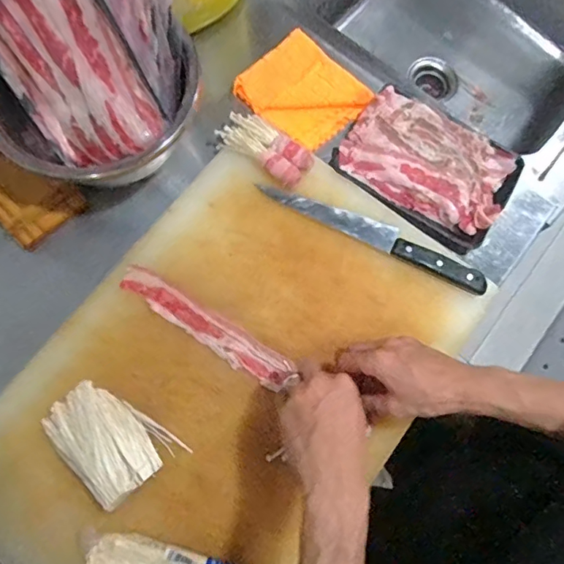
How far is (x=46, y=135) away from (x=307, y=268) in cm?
36.9

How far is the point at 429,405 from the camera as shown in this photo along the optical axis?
481 millimetres

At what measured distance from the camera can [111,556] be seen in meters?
0.505

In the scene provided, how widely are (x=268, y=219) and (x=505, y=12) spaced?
886mm

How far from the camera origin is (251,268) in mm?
617

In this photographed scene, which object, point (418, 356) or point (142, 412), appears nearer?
point (418, 356)

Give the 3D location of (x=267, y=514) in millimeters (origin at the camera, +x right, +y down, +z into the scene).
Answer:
(-16, 254, 544)

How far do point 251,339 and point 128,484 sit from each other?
0.667 ft

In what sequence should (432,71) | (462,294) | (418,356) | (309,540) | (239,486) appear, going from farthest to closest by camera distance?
(432,71) → (462,294) → (239,486) → (418,356) → (309,540)

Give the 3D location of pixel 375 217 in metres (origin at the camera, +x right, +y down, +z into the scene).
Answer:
(0.121, -0.083, 0.639)

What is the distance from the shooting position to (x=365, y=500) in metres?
0.399

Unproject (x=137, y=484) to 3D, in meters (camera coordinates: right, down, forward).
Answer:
(-0.153, 0.214, 0.526)

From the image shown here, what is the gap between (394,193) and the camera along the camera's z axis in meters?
0.659

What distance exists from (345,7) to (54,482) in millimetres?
1095

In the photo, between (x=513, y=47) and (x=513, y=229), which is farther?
(x=513, y=47)

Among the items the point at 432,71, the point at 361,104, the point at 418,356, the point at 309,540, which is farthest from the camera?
the point at 432,71

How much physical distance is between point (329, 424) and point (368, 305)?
0.705 ft

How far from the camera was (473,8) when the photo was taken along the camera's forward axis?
113.0cm

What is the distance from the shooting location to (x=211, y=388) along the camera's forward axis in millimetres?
579

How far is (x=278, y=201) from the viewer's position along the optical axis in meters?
0.639

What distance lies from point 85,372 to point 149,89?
338 mm

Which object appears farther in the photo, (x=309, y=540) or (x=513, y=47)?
(x=513, y=47)

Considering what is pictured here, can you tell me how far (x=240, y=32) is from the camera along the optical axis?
81.1cm
